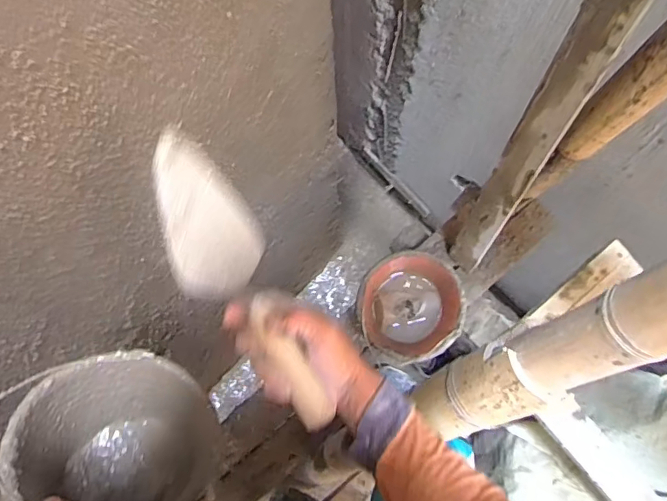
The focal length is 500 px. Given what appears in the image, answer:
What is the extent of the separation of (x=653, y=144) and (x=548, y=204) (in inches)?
20.80

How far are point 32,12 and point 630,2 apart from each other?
0.73m

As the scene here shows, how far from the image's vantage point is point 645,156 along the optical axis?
4.246ft

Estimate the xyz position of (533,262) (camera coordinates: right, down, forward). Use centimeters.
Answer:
(77.0, 4.6, 192.1)

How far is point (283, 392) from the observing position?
0.47 meters

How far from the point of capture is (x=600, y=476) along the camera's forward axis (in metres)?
1.33

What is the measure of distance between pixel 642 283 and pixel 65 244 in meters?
0.81

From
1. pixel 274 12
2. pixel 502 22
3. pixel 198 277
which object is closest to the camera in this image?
pixel 198 277

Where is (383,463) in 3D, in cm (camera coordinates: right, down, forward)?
(4.6, 19.8, 46.5)

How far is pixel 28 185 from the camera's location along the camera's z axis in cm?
66.6

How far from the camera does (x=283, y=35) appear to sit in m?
0.93

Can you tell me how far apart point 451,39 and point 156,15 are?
45.67 inches

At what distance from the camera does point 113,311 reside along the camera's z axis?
1149mm

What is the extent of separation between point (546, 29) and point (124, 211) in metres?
1.07

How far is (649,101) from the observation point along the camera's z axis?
0.81m

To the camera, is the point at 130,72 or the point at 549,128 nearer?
the point at 130,72

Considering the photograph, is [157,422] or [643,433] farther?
[643,433]

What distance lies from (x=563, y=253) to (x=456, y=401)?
131.4 centimetres

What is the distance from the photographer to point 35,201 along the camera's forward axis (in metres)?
0.70

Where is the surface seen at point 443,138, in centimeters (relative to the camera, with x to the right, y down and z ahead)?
(46.3, -47.1, 210.2)

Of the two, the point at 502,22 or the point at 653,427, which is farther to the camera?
the point at 653,427

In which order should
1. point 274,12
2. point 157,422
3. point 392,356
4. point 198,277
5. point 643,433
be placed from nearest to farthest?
point 198,277 < point 157,422 < point 274,12 < point 392,356 < point 643,433

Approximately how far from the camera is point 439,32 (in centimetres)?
161.6
